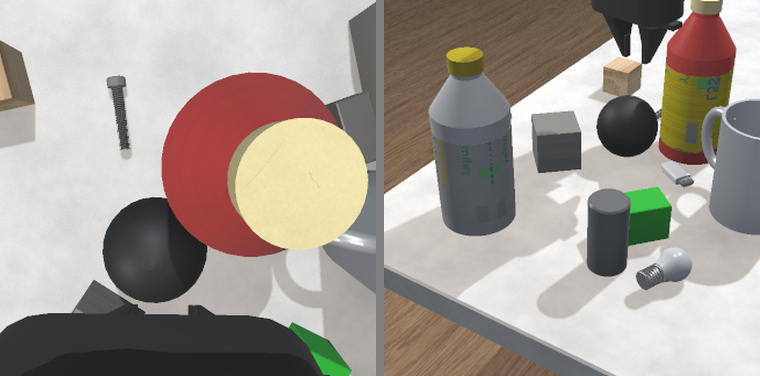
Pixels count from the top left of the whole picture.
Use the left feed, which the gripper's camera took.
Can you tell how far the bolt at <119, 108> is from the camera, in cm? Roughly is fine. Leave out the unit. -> 23
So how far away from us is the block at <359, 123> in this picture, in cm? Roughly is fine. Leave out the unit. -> 23
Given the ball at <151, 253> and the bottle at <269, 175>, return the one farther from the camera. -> ball
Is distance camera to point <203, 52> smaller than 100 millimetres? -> No.
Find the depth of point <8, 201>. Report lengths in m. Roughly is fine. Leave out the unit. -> 0.25
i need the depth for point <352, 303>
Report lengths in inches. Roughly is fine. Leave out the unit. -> 11
